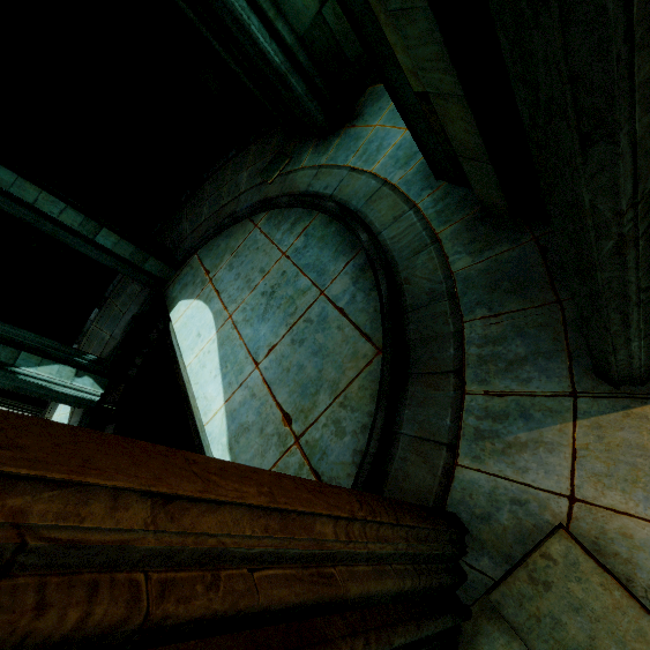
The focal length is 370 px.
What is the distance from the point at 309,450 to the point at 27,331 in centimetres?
763

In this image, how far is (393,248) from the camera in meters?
5.25

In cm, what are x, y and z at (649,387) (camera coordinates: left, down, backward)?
(-256, 49, -293)

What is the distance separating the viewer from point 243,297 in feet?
23.7

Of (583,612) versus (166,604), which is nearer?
(166,604)

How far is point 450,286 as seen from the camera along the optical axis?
441 centimetres

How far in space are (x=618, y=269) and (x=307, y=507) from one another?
185 centimetres

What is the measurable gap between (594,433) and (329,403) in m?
2.80

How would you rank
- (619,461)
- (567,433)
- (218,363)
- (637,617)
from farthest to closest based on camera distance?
(218,363) > (567,433) > (619,461) > (637,617)

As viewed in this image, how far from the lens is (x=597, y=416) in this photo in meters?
3.04

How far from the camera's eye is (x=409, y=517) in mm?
2467

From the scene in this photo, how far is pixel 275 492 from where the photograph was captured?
159cm

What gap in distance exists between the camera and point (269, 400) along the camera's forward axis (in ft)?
18.1

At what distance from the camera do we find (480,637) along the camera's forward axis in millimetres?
2865

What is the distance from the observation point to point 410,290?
187 inches

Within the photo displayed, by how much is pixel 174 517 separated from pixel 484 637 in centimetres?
295

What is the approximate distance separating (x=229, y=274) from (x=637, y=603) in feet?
24.6

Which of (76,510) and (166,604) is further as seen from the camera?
(166,604)

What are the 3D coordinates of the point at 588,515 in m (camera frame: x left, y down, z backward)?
(-1.99, 1.44, -2.82)

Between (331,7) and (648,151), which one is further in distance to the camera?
(331,7)

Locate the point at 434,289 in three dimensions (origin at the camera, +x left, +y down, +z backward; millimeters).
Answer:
(-1345, -437, -4535)

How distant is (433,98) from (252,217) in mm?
5700

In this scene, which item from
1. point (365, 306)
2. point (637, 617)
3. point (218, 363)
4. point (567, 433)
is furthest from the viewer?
point (218, 363)
